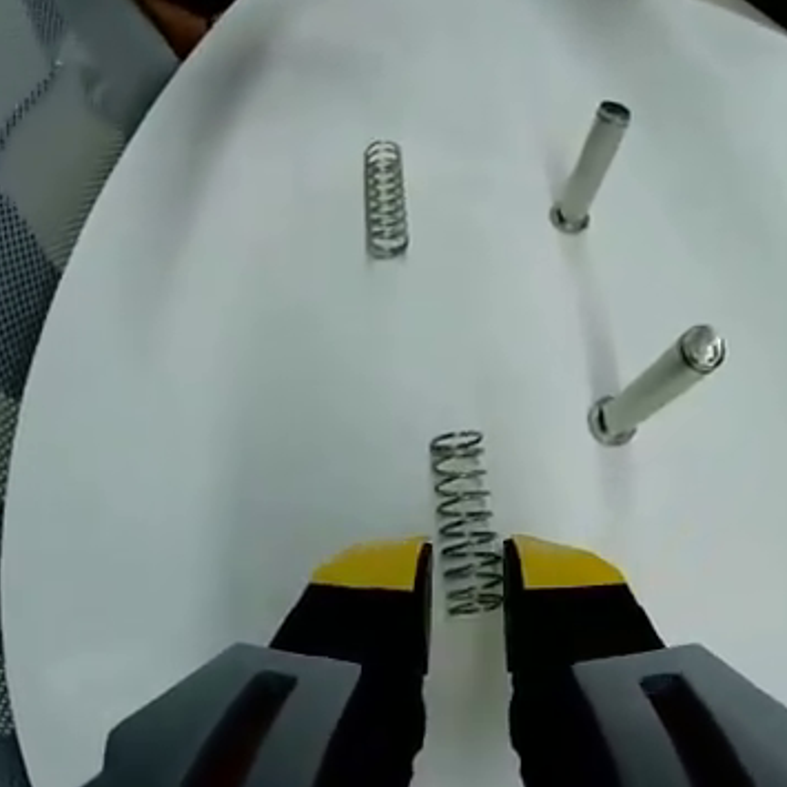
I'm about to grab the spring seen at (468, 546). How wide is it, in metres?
0.015 metres
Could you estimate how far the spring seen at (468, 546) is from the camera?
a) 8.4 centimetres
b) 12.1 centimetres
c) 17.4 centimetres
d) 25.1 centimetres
b) 12.1 centimetres
